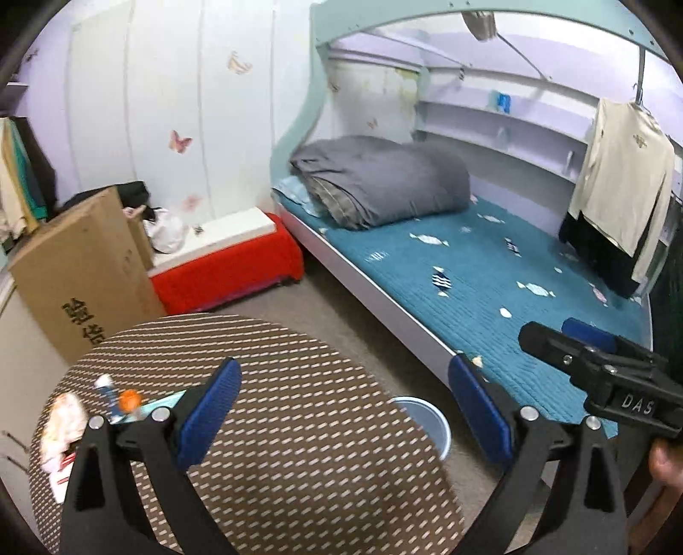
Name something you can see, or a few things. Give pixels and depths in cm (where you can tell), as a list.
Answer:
- orange cap (126, 399)
- round table (299, 427): 21.7 cm
- crumpled white wrapper (63, 422)
- teal packet (167, 399)
- tall cardboard box (86, 273)
- grey duvet (384, 179): 103.8 cm

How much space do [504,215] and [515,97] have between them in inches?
28.74

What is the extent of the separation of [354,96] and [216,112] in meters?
0.82

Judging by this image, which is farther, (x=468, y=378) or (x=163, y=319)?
(x=163, y=319)

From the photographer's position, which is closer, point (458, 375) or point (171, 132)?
point (458, 375)

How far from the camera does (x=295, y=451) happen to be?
7.77 inches

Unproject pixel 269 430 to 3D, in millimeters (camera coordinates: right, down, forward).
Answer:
(-70, 137, 211)

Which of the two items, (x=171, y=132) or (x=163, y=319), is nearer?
(x=163, y=319)

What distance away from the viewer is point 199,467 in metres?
0.17

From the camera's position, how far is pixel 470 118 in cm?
124.2

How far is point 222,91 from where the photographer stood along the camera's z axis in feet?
3.07

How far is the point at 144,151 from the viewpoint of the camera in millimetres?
881

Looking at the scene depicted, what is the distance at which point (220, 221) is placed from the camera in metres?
1.27

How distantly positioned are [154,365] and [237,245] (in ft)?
3.21

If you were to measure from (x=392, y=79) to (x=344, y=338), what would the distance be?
64.48 inches

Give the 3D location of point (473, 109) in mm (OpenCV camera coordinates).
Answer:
(792, -1071, 1195)

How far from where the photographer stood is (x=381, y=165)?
1072 mm

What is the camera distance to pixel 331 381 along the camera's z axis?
0.26 m
